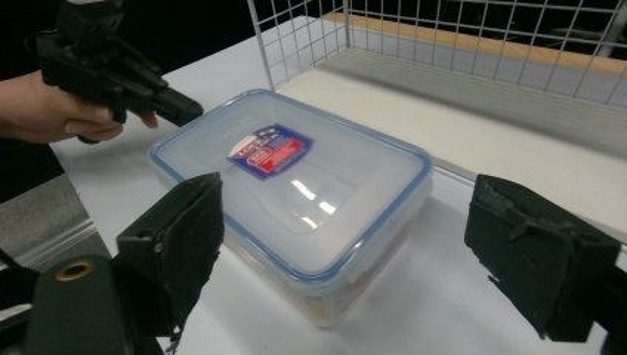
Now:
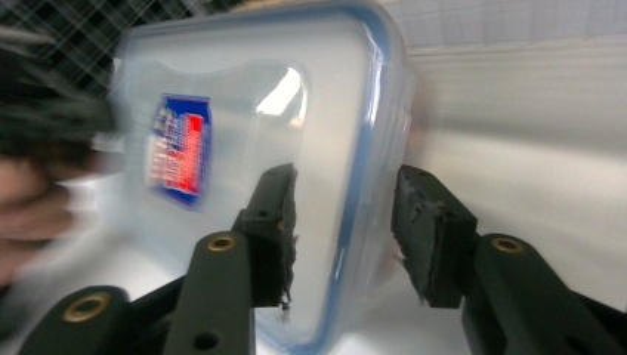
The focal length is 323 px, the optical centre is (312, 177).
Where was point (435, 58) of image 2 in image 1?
[527, 93]
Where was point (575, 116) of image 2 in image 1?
[624, 146]
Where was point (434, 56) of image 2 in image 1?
[525, 92]
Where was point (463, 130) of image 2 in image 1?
[550, 136]
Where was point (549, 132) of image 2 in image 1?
[608, 150]
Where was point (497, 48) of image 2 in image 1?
[571, 100]
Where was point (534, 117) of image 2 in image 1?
[598, 141]
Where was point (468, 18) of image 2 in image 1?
[551, 78]
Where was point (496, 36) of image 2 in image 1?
[570, 94]
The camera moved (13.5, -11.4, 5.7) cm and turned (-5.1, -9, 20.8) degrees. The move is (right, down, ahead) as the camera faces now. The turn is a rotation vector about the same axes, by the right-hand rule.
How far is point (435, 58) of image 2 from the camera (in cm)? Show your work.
In image 1: (527, 93)
Lens distortion: small
Without the rotation = (527, 93) rotated by (5.1, 9, -20.8) degrees = (560, -45)
Parallax in x = 560 - 435 = 125 px
Pixels from centre = 560 - 312 = 248 px
Depth = (focal length * move right - pixels from centre * move ahead) / parallax = (323 * 13.5 - 248 * 5.7) / 125 = (4360.5 - 1413.6) / 125 = 2946.9 / 125 = 23.6 cm
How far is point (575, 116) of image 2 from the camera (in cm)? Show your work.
In image 1: (624, 146)
Lens distortion: small
Without the rotation = (624, 146) rotated by (5.1, 9, -20.8) degrees = (706, -36)
Parallax in y = -36 - 116 = -152 px
Pixels from centre = -36 - 177 = -213 px
Depth = (focal length * move down - pixels from centre * move ahead) / parallax = (323 * (-11.4) - (-213) * 5.7) / (-152) = (-3682.2 - (-1214.1)) / (-152) = -2468.1 / (-152) = 16.2 cm
